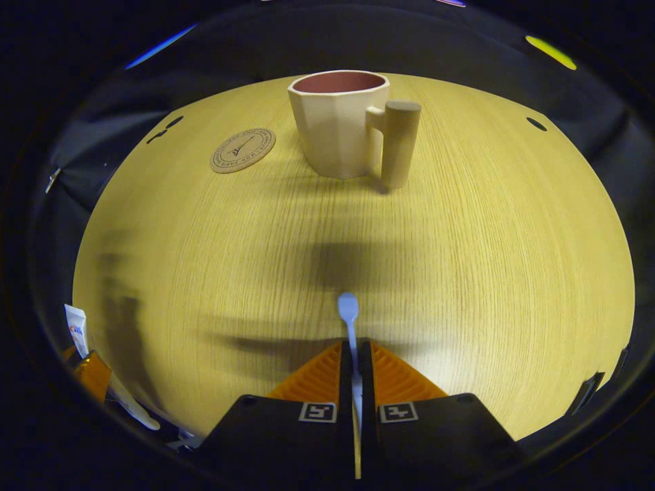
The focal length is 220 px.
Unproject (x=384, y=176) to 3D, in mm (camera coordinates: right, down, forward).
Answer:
(43, -62, 159)

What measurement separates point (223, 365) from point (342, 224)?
0.167 meters

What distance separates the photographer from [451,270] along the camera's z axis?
0.144 meters

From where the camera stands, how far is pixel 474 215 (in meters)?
0.158

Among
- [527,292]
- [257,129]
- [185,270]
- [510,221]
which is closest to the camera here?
[527,292]

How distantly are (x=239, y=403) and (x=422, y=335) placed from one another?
0.404 feet

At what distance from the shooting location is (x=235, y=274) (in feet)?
0.560

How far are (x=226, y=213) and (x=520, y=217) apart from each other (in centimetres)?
28.8

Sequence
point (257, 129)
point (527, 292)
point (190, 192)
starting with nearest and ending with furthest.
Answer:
point (527, 292) → point (190, 192) → point (257, 129)

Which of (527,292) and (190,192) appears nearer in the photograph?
(527,292)

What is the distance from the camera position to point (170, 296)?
17.2cm

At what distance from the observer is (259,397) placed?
6.8 centimetres

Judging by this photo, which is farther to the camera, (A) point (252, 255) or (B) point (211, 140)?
(B) point (211, 140)

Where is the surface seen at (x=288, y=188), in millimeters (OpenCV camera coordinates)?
(-37, -61, 199)

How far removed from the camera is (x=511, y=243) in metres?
0.142

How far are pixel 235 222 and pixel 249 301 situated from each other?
0.273 feet

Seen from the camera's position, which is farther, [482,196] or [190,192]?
[190,192]

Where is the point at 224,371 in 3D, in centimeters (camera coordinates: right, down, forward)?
(-8.9, 11.4, 13.8)

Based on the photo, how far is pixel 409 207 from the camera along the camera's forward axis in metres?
0.171

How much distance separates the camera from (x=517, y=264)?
5.26 inches

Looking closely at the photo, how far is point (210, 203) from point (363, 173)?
162 mm

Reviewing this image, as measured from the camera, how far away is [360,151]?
0.535 ft

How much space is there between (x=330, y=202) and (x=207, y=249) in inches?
4.89
